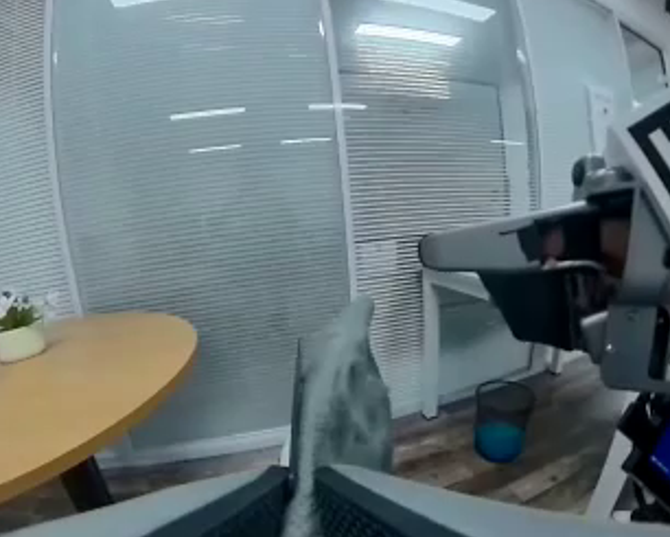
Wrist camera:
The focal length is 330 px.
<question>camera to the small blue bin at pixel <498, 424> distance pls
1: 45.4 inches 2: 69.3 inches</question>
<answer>1</answer>
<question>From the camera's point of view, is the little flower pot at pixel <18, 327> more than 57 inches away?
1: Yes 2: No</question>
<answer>2</answer>
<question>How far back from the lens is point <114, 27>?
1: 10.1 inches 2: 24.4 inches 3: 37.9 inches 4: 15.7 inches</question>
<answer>3</answer>
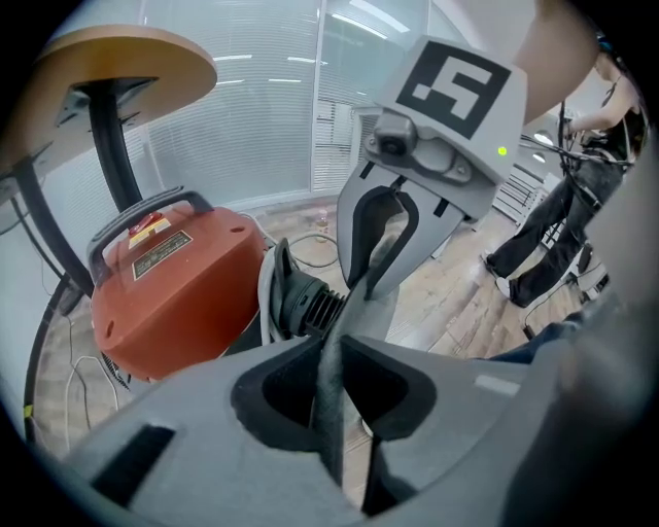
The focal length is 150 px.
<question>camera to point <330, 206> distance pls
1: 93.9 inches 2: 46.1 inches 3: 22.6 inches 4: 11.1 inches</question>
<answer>2</answer>
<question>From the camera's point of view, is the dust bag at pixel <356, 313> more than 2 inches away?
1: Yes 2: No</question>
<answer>1</answer>
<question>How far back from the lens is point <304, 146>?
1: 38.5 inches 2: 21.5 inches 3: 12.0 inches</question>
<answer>1</answer>
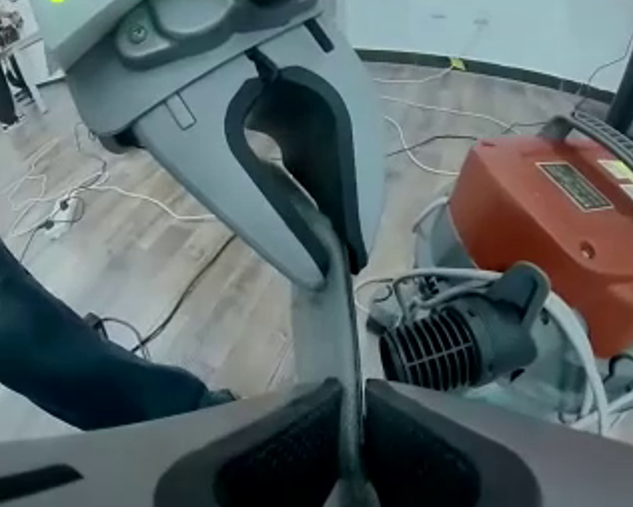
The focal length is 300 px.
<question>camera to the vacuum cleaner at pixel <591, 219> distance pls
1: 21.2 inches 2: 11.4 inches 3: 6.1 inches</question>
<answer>3</answer>
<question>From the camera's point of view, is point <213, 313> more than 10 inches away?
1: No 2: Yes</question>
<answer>2</answer>
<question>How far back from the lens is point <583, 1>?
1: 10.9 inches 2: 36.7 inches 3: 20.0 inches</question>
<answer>2</answer>
